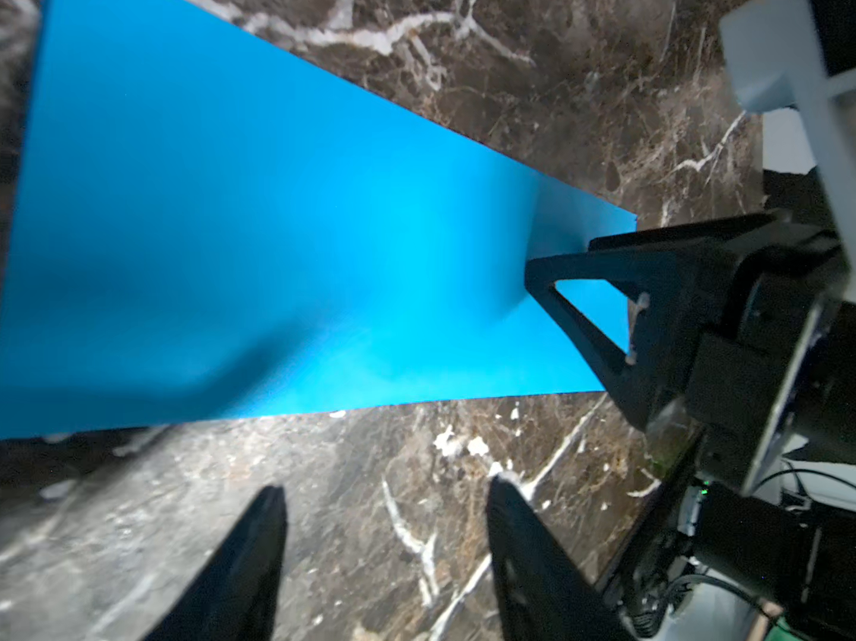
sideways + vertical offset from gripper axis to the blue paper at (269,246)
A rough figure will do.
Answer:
0.03 m left and 0.04 m up
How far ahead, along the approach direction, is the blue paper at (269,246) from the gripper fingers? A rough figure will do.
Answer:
About 0.05 m
